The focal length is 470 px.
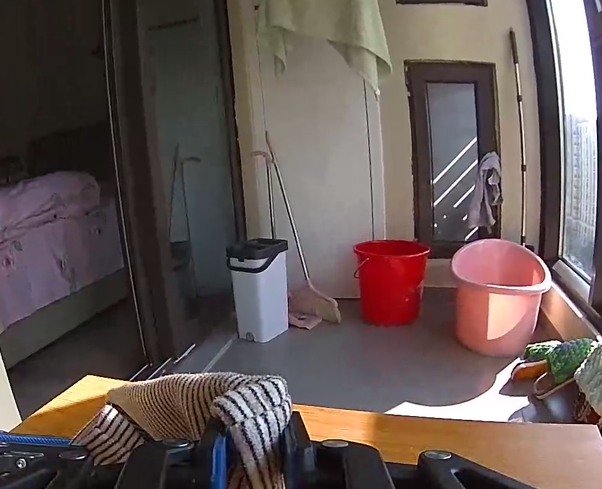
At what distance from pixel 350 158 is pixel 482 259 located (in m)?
0.769

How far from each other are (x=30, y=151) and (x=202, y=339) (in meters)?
1.047

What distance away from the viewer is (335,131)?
2.181 metres

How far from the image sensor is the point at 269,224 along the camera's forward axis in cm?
225.3

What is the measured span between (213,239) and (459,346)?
1.248m

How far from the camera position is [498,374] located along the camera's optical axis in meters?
1.488

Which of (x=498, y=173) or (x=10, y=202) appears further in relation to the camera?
(x=498, y=173)

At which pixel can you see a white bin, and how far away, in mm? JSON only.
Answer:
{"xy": [261, 288], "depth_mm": 1832}

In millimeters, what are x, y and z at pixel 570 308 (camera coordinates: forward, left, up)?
(1545, -1022, -202)

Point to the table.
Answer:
[468, 451]

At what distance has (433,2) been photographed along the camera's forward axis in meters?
2.006

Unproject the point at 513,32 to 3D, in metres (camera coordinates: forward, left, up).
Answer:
(1.918, -1.027, 1.039)

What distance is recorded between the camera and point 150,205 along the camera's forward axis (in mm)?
1496

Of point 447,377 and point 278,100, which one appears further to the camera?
point 278,100

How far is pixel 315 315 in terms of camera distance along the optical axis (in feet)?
6.857

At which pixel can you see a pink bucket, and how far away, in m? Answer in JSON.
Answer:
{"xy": [499, 294], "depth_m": 1.581}

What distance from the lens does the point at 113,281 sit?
2195 mm

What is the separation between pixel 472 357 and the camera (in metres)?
1.648

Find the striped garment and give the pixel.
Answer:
[248, 420]

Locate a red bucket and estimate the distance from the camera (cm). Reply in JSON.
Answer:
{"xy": [393, 281], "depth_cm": 194.5}

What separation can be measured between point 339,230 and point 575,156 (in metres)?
1.179

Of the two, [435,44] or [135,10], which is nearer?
[135,10]
